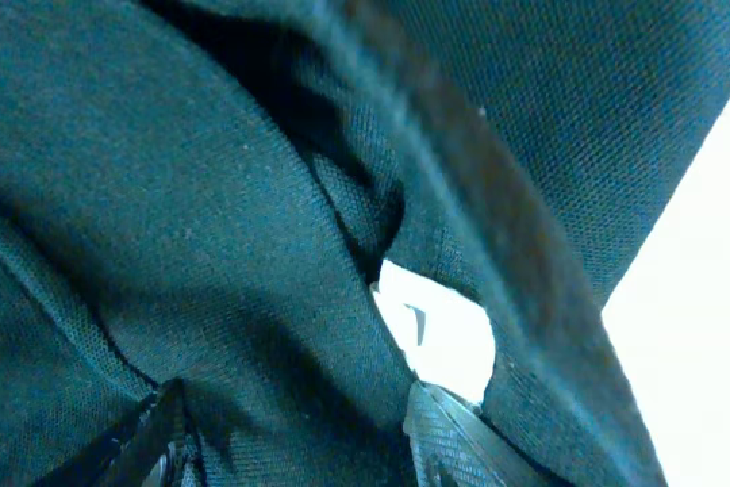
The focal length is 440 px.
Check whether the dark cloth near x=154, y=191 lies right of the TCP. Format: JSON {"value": false}
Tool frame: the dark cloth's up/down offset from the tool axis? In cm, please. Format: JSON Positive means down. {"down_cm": -4}
